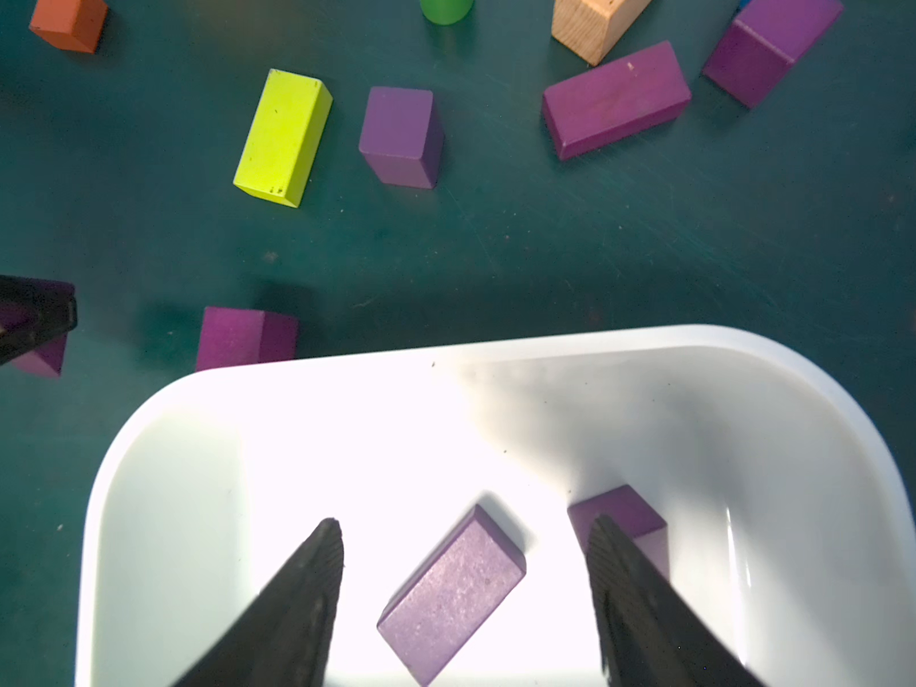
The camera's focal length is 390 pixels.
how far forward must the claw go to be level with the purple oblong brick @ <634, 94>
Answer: roughly 13.9 centimeters
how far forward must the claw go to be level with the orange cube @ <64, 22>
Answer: roughly 21.1 centimeters
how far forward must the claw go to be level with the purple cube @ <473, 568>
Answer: roughly 3.9 centimeters
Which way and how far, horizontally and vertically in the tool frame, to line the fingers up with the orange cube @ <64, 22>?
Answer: left by 23.2 centimeters, up by 13.6 centimeters
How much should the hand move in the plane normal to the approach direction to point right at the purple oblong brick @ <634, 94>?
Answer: right by 7.9 centimeters, up by 9.7 centimeters
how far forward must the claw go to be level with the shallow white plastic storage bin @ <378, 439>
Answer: roughly 7.9 centimeters
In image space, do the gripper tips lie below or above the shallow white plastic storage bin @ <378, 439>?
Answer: below
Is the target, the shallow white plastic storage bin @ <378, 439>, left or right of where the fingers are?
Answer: left
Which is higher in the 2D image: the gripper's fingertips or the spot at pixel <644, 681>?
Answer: the gripper's fingertips
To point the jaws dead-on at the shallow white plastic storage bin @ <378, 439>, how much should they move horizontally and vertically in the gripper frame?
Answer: left by 3.8 centimeters, down by 3.9 centimeters
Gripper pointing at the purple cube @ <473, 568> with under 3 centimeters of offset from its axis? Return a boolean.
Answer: false
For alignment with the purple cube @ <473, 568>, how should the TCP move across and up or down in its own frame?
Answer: right by 0.7 centimeters, down by 6.8 centimeters
